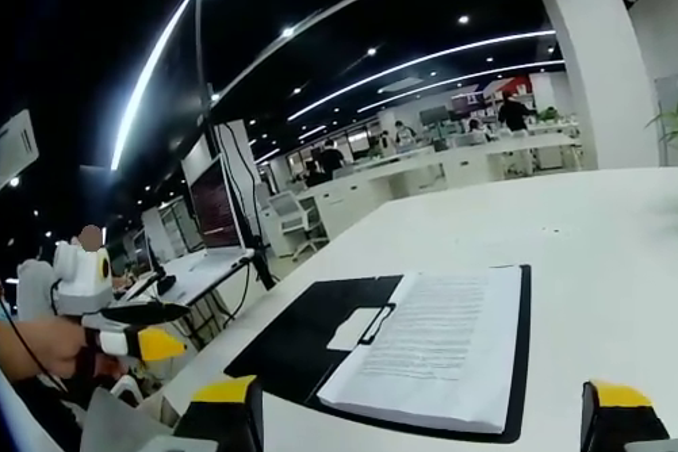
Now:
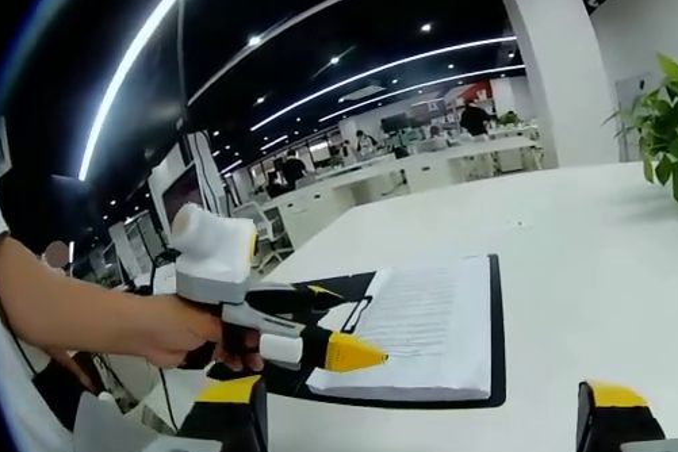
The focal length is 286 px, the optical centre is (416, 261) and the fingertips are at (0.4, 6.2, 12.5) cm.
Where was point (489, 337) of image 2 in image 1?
[511, 362]
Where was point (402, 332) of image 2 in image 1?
[420, 349]
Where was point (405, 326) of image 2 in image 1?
[424, 343]
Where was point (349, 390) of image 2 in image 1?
[360, 408]
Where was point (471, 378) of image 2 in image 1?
[486, 410]
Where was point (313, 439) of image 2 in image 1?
[319, 449]
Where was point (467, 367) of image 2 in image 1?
[483, 396]
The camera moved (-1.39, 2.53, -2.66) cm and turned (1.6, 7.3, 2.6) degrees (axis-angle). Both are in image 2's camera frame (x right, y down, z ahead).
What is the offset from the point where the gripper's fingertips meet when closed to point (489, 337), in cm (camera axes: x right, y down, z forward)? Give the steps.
In image 1: (511, 362)
Lens distortion: too large to triangulate
Depth by eye ≈ 31.2 cm
Right of the camera ≈ 8.4 cm
Down from the camera ≈ 8.7 cm
Offset = (right, down, depth) − fingertips = (8.4, 8.7, 31.2) − (0.4, 6.2, 12.5) = (8.0, 2.5, 18.7) cm
Between the fingers? no
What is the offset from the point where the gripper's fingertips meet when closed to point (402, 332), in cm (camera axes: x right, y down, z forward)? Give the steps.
In image 1: (420, 349)
Lens distortion: small
Corrected for the turn = (420, 349) rotated by (-1.6, -7.3, -2.6) degrees = (388, 359)
Disparity in y = 359 − 332 = 27 px
Pixels from centre = 359 − 261 = 98 px
Depth = (focal length × move down − pixels from centre × move ahead) / disparity = (286 × 2.53 − 98 × (-2.66)) / 27 = (723.58 − (-260.68)) / 27 = 984.26 / 27 = 36.5 cm
Right of the camera = (x − centre x) × depth / focal length = (402 − 416) × 36.5 / 286 = -1.8 cm
Down from the camera = (y − centre y) × depth / focal length = (332 − 261) × 36.5 / 286 = 9.1 cm
Offset = (right, down, depth) − fingertips = (-1.8, 9.1, 36.5) − (0.4, 6.2, 12.5) = (-2.2, 2.9, 24.0) cm
Between the fingers? no
